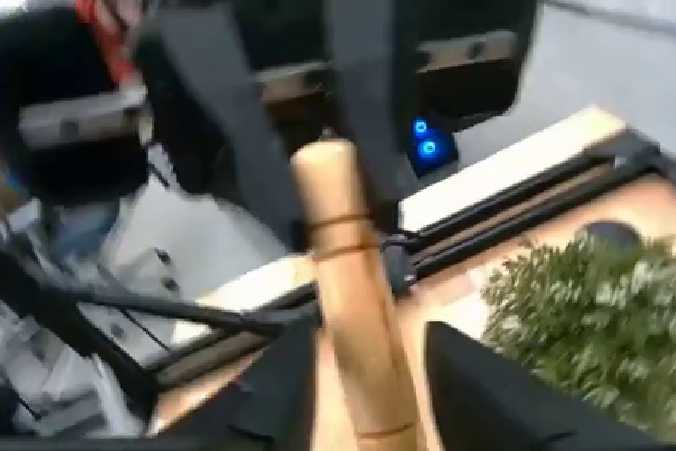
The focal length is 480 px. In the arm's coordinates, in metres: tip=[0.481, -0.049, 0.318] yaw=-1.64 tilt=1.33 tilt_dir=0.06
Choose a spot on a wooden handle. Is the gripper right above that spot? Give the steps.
Wooden handle: pixel (357, 302)
Spot straight below the gripper: (377, 342)
Gap right in the picture ≈ 0.001 m
Gap up in the picture ≈ 0.000 m
Picture right, in the arm's axes = (cos(yaw), sin(yaw)) = (cos(-1.64), sin(-1.64)) = (-0.069, -0.998)
Picture up, in the arm's axes = (-sin(yaw), cos(yaw)) = (0.998, -0.069)
Move = gap right × picture right + gap up × picture up = 0.001 × (-0.069, -0.998) + 0.000 × (0.998, -0.069) = (0.000, -0.001) m
New position = tip + move = (0.481, -0.049) + (0.000, -0.001) = (0.481, -0.050) m
Distance to move = √(0.000² + (-0.001)²) = 0.001 m
Lined up (within 0.02 m)? 0.001 < 0.02, so yes
